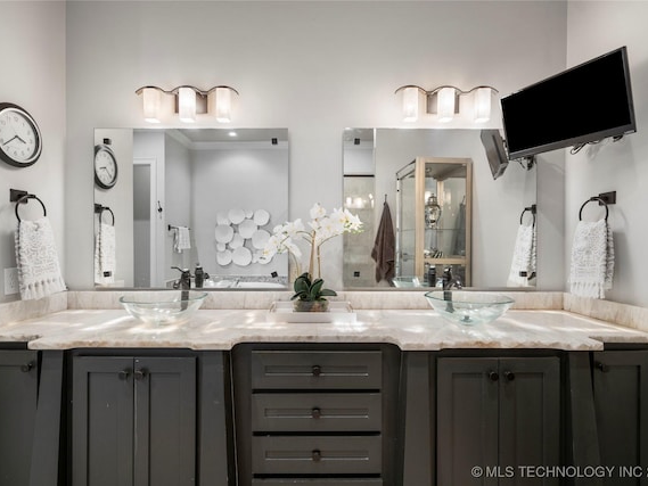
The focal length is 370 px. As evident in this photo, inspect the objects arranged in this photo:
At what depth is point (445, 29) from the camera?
7.59ft

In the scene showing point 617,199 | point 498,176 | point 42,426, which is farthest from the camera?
point 498,176

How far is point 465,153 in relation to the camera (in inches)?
90.2

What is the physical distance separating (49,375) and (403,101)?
7.54ft

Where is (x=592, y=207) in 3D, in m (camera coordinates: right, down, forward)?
(1.48, -0.19, 2.10)

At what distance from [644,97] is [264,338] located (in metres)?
2.06

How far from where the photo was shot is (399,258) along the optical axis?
7.51 ft

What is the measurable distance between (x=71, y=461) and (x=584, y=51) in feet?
11.0

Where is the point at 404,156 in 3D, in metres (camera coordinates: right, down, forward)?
(0.49, -0.52, 2.29)

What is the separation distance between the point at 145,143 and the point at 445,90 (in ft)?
5.99

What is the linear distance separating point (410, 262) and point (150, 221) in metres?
1.60

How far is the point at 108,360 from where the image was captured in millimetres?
1623

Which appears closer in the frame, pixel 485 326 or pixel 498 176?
pixel 485 326

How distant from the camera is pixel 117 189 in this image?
7.45 ft

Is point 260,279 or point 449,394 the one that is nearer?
point 449,394

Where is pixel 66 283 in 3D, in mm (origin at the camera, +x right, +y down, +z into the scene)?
(-1587, 253, 2275)

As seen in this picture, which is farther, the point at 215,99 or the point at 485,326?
the point at 215,99

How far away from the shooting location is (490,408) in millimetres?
1645

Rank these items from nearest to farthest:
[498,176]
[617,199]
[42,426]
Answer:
[42,426], [617,199], [498,176]

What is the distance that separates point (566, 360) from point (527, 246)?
83 centimetres

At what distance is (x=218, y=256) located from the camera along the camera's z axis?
7.56ft

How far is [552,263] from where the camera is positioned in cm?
234

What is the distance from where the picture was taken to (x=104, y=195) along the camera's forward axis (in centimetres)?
227
